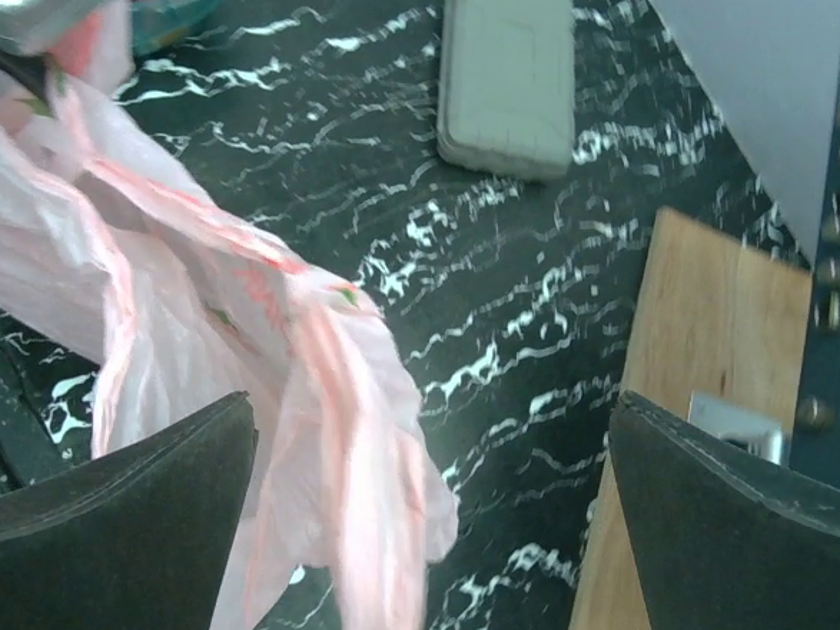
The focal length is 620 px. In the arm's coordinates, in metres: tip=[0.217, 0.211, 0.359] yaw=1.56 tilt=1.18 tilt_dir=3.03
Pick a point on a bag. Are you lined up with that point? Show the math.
Bag: at (77, 229)
Going straight down, the gripper lands at: (314, 476)
Error right in the picture ~ -0.110 m
Error up in the picture ~ 0.073 m
Picture right, in the arm's axes = (cos(yaw), sin(yaw)) = (cos(1.56), sin(1.56)) = (0.011, 1.000)
Picture up, in the arm's axes = (-sin(yaw), cos(yaw)) = (-1.000, 0.011)
Move = error right * picture right + error up * picture up = -0.110 * (0.011, 1.000) + 0.073 * (-1.000, 0.011) = (-0.074, -0.109) m
New position = tip + move = (0.217, 0.211) + (-0.074, -0.109) = (0.143, 0.102) m
Distance to move = sqrt((-0.074)**2 + (-0.109)**2) = 0.132 m
Lined up (within 0.02 m)? 0.132 >= 0.02, so no
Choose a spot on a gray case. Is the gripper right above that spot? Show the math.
Gray case: at (507, 131)
Going straight down, the gripper lands at: (314, 476)
Error right in the picture ~ 0.145 m
Error up in the picture ~ 0.290 m
Picture right, in the arm's axes = (cos(yaw), sin(yaw)) = (cos(1.56), sin(1.56)) = (0.011, 1.000)
Picture up, in the arm's axes = (-sin(yaw), cos(yaw)) = (-1.000, 0.011)
Move = error right * picture right + error up * picture up = 0.145 * (0.011, 1.000) + 0.290 * (-1.000, 0.011) = (-0.288, 0.148) m
New position = tip + move = (0.217, 0.211) + (-0.288, 0.148) = (-0.071, 0.359) m
Distance to move = sqrt((-0.288)**2 + 0.148**2) = 0.324 m
Lined up (within 0.02 m)? 0.324 >= 0.02, so no
